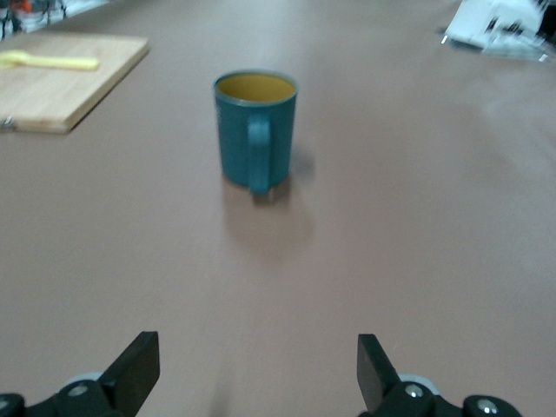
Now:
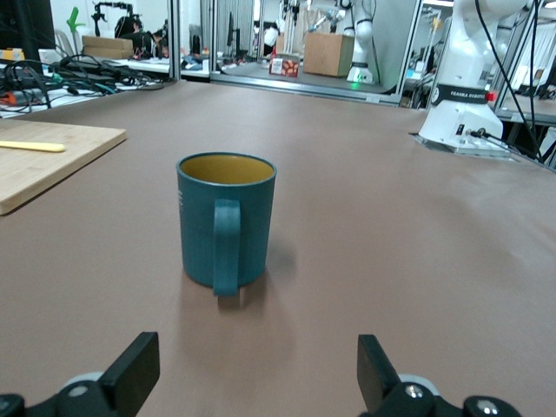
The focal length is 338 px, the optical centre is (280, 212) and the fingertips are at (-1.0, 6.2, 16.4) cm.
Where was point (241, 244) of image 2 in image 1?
[270, 153]
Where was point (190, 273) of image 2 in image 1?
[229, 175]
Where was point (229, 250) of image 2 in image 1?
[261, 159]
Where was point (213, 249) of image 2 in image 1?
[247, 159]
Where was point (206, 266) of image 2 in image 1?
[242, 170]
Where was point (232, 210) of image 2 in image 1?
[262, 127]
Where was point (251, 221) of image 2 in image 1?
[278, 134]
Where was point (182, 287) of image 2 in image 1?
[223, 188]
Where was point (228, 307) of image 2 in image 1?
[261, 202]
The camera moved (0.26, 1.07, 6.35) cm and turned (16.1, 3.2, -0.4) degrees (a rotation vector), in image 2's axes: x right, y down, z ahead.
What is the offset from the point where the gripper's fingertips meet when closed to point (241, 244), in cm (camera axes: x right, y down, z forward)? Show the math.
In image 1: (270, 153)
Lens distortion: small
With the camera's turn undone = (270, 153) rotated by (-16.1, -3.2, 0.4) degrees = (251, 249)
Disparity in x = 251 - 241 = 10 px
Pixels from centre = 251 - 280 = -29 px
Depth = (focal length * move right - pixels from centre * move ahead) / disparity = (338 * 0.26 - (-29) * 6.35) / 10 = (87.88 - (-184.15)) / 10 = 272.03 / 10 = 27.2 cm
Right of the camera = (x - centre x) * depth / focal length = (241 - 280) * 27.2 / 338 = -3.1 cm
Down from the camera = (y - centre y) * depth / focal length = (244 - 212) * 27.2 / 338 = 2.6 cm
Offset = (right, down, depth) - fingertips = (-3.1, 2.6, 27.2) - (-1.0, 6.2, 16.4) = (-2.1, -3.6, 10.8) cm
Is that point where the fingertips would close? no
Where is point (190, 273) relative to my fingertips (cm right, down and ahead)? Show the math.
In image 1: (229, 175)
Lens distortion: small
With the camera's turn undone = (229, 175) rotated by (-16.1, -3.2, 0.4) degrees = (209, 270)
Disparity in x = 209 - 190 = 19 px
Pixels from centre = 209 - 280 = -71 px
Depth = (focal length * move right - pixels from centre * move ahead) / disparity = (338 * 0.26 - (-71) * 6.35) / 19 = (87.88 - (-450.85)) / 19 = 538.73 / 19 = 28.4 cm
Right of the camera = (x - centre x) * depth / focal length = (190 - 280) * 28.4 / 338 = -7.6 cm
Down from the camera = (y - centre y) * depth / focal length = (273 - 212) * 28.4 / 338 = 5.1 cm
Offset = (right, down, depth) - fingertips = (-7.6, 5.1, 28.4) - (-1.0, 6.2, 16.4) = (-6.6, -1.1, 12.0) cm
Is that point where the fingertips would close? no
